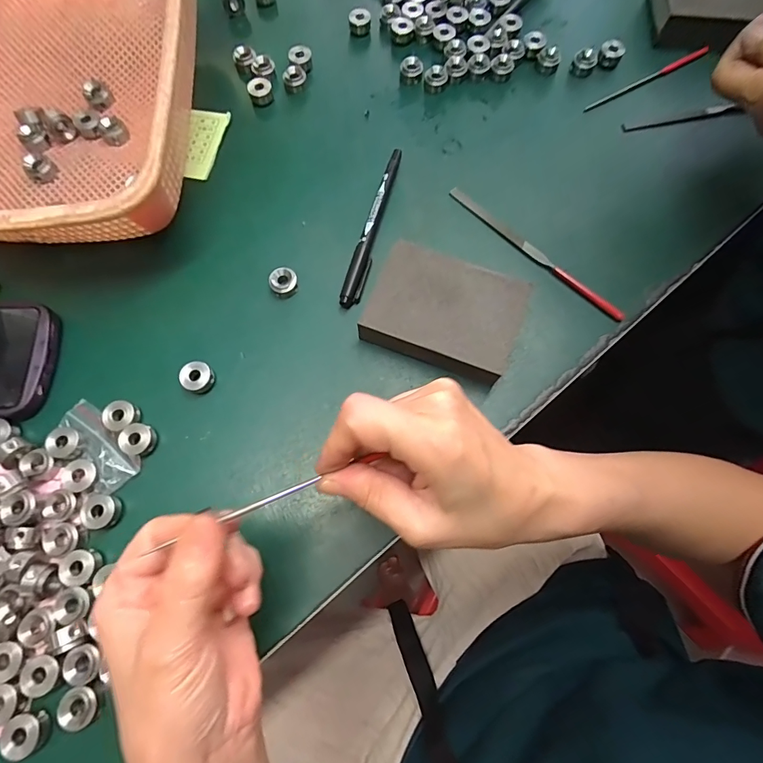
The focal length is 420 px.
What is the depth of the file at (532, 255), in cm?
30.6
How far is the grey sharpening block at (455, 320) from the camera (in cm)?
28.2
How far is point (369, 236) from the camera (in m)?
0.308
